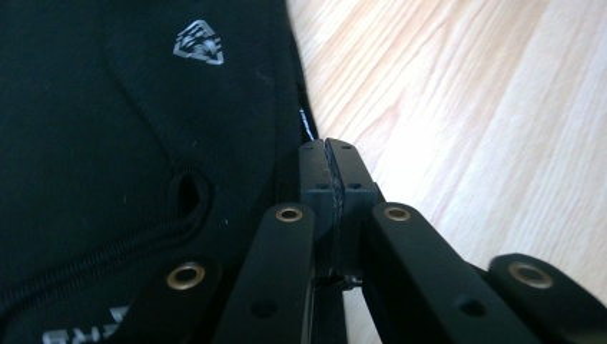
line length the spot at (364, 208) to the spot at (543, 188) (cm): 10.2
the spot at (392, 154) ↔ the spot at (486, 36) distance (cm): 8.1
farther target (the spot at (364, 208), the spot at (543, 188)): spot at (543, 188)
range delta the spot at (63, 112) minus the spot at (377, 291) (cm): 2.4
